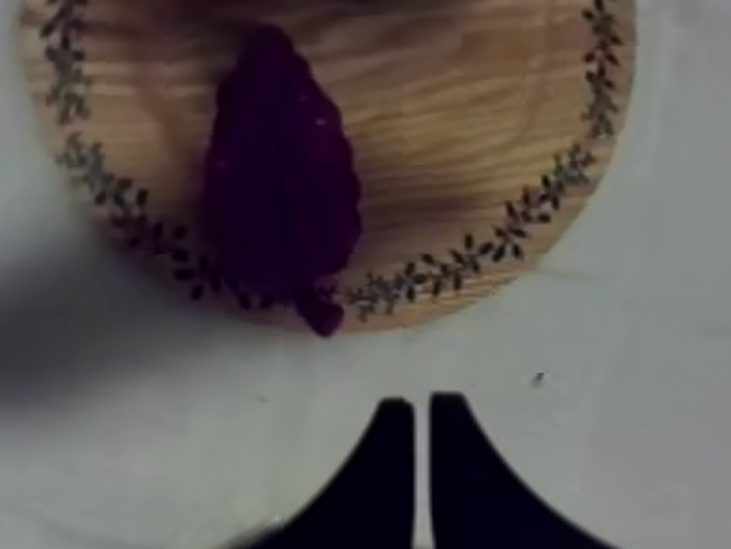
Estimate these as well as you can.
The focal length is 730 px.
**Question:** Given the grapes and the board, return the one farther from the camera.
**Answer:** board

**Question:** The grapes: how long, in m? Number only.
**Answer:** 0.101

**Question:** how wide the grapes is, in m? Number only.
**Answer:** 0.064

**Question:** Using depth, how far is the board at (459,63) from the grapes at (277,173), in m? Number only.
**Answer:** 0.112

